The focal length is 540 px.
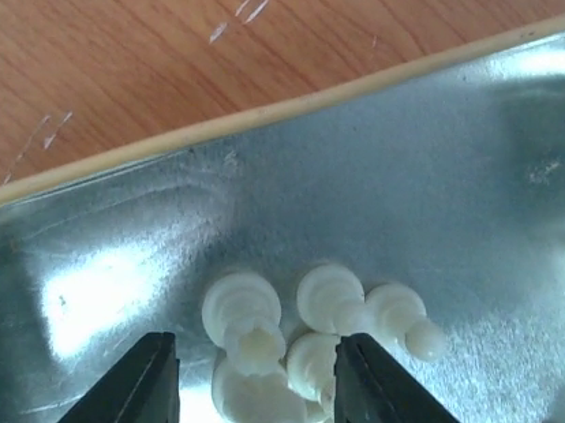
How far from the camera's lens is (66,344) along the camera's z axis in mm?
121

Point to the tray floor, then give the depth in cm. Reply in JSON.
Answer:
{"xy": [93, 255], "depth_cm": 12.0}

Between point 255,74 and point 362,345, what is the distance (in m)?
0.070

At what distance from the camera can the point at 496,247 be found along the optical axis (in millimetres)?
138

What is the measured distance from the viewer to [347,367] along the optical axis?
0.301 feet

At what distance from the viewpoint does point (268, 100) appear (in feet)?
0.423

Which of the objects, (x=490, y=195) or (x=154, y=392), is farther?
(x=490, y=195)

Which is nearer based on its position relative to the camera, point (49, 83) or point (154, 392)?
point (154, 392)

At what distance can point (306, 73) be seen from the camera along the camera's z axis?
0.130 m

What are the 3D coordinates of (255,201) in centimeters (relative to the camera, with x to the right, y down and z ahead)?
(-0.6, -0.3, 12.6)

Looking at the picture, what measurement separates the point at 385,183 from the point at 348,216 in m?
0.012

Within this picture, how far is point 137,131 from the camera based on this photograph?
124 millimetres

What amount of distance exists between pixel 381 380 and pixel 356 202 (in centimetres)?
5.9

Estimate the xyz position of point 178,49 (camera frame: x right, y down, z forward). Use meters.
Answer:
(-0.025, -0.039, 0.124)

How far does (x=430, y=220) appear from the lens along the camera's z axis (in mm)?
134

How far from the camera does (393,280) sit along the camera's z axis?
134mm

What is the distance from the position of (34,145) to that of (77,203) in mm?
18

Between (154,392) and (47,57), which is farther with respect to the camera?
(47,57)
